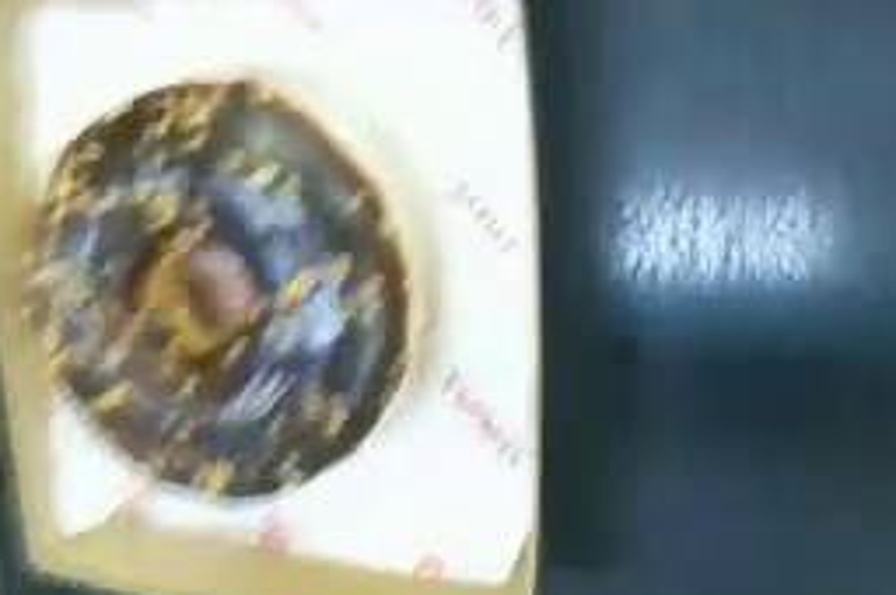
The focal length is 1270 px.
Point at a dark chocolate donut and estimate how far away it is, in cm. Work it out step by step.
Location: (222, 285)
Opposite edges: (73, 143), (365, 435)
Apparent size = sqrt((365 - 73)**2 + (435 - 143)**2) = 413 px
Physical size ~ 8.7 cm
Depth = focal length * physical size / apparent size = 1270 * 8.7 / 413 = 26.8 cm
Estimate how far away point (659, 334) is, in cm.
26.0
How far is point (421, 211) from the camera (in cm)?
25.9
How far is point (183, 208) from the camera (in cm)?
25.7
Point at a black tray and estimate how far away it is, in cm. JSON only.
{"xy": [890, 92], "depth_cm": 22.8}
